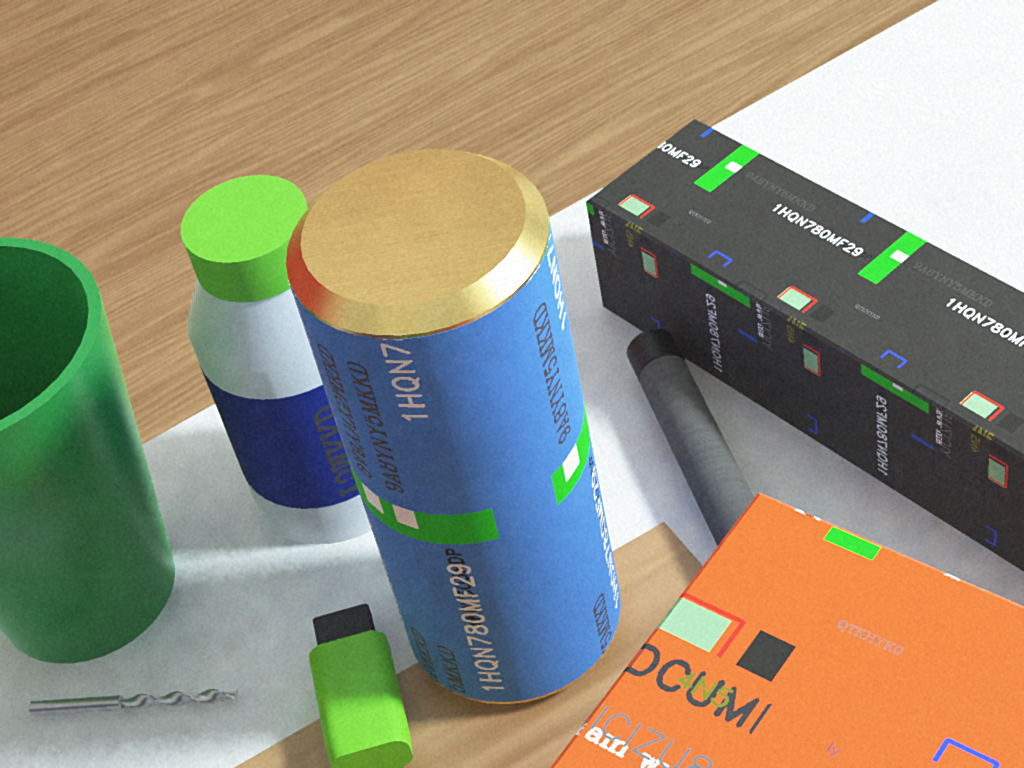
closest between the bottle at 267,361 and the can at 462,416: The can
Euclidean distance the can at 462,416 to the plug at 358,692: 10.2 centimeters
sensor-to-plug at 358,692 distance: 44.6 centimeters
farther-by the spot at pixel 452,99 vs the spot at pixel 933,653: 161.2 centimeters
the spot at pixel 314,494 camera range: 48.1 centimeters
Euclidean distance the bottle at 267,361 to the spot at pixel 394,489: 6.8 centimeters
